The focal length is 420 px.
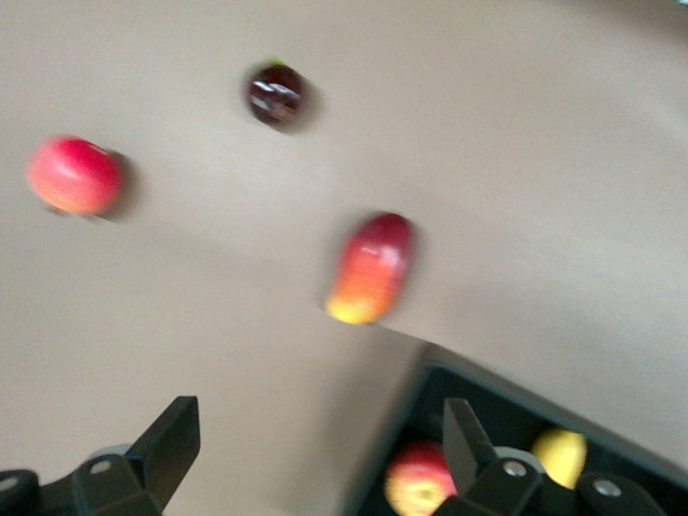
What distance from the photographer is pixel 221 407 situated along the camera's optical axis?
490 mm

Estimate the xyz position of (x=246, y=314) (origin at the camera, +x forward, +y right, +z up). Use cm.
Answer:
(47.5, -11.5, -5.9)

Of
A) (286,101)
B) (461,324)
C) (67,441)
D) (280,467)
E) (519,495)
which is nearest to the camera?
(519,495)

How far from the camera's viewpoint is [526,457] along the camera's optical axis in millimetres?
115

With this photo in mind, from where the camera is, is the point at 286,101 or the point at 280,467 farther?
the point at 280,467

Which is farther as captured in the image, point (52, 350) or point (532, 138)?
point (52, 350)

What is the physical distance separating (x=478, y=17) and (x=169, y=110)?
346 mm

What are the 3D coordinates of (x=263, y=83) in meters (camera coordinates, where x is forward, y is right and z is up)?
(0.402, -0.081, 0.174)

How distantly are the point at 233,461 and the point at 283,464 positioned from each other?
0.200 feet

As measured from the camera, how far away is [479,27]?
420mm

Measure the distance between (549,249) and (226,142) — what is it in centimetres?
36.6

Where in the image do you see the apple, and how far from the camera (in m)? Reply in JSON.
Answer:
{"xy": [418, 479], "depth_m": 0.401}

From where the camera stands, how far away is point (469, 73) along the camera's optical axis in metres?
0.424

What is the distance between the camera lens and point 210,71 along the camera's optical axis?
0.457 meters

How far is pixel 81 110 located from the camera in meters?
0.480

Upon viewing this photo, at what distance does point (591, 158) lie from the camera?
1.367 ft

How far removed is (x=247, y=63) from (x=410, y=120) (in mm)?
188

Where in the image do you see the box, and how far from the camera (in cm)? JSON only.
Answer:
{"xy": [473, 385], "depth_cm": 44.8}

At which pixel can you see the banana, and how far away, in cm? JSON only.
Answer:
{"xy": [559, 457], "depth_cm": 40.9}

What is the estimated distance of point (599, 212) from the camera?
0.420 meters
